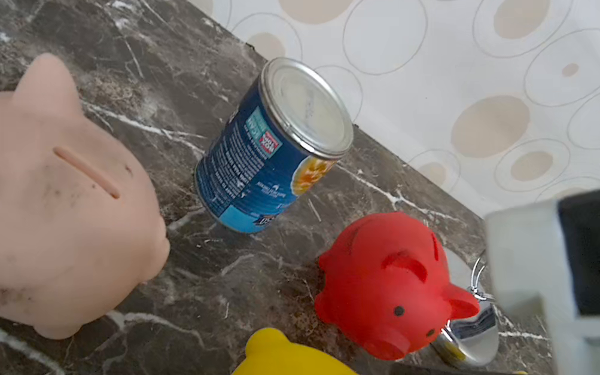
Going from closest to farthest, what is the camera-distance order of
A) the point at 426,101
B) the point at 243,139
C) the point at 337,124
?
1. the point at 243,139
2. the point at 337,124
3. the point at 426,101

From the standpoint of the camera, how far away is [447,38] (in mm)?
569

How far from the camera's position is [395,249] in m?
0.316

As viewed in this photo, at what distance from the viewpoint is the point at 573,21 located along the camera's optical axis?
1.823 ft

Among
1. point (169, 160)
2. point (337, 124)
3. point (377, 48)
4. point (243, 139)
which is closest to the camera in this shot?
point (243, 139)

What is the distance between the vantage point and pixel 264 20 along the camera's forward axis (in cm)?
54.7

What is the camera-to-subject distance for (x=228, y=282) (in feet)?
1.028

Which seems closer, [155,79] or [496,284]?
[496,284]

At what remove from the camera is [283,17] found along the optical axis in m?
0.545

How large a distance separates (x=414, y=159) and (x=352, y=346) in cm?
38.5

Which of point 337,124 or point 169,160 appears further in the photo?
point 169,160

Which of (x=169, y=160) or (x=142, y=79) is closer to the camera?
(x=169, y=160)

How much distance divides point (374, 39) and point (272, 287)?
0.364 meters

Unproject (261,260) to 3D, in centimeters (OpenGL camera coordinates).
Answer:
(-3.6, -6.2, -34.8)

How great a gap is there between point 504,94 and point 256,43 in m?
0.356

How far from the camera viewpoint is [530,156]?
27.20 inches

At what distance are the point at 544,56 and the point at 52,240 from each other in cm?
62.2

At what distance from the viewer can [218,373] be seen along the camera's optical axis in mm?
266

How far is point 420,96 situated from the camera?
62.1 centimetres

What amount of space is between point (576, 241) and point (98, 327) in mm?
240

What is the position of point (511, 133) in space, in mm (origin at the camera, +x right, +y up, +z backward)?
(318, 71, -664)

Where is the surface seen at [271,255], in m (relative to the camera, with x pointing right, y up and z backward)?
(-0.027, -0.059, -0.359)

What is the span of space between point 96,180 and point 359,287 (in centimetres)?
21.0
